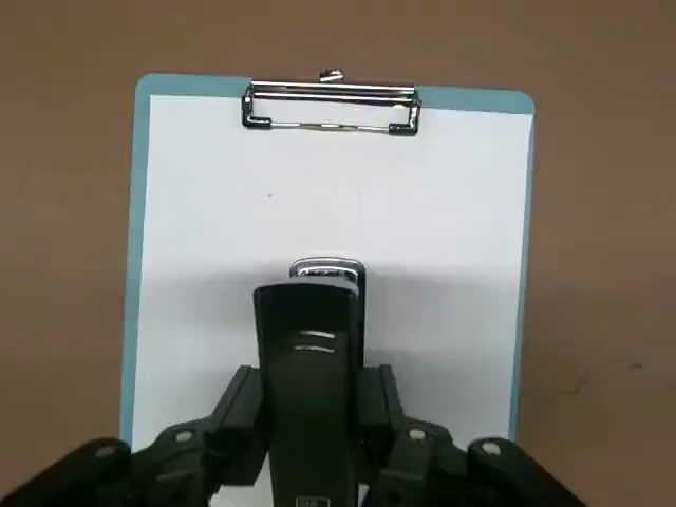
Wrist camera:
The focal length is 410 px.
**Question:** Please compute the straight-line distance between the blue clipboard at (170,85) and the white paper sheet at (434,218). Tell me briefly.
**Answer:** Roughly 16.4 cm in a straight line.

